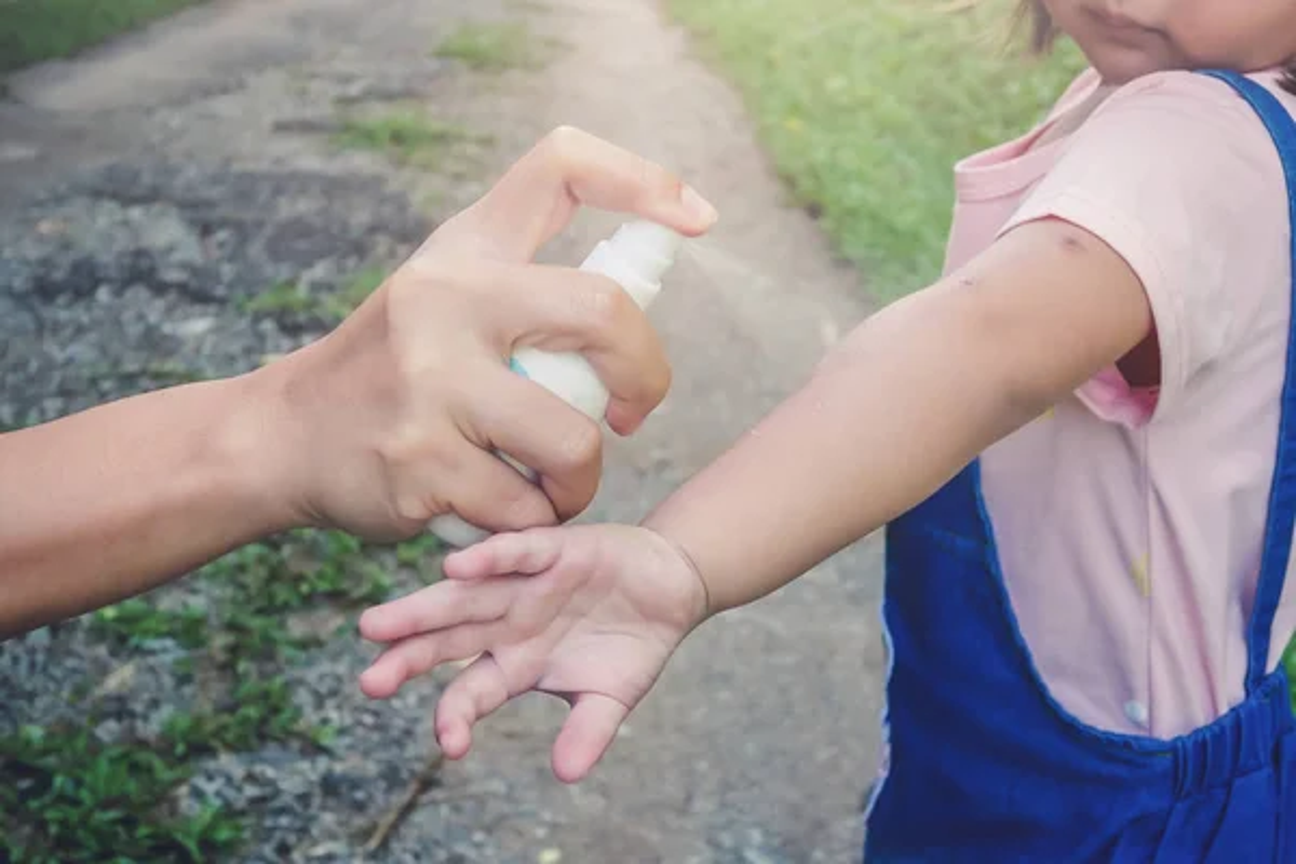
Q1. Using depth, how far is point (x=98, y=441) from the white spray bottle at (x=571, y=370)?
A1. around 17.2 cm

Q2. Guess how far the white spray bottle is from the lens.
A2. around 68.2 cm

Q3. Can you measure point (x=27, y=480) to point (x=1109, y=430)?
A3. around 36.5 cm

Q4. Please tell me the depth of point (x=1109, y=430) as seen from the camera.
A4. around 75.4 cm

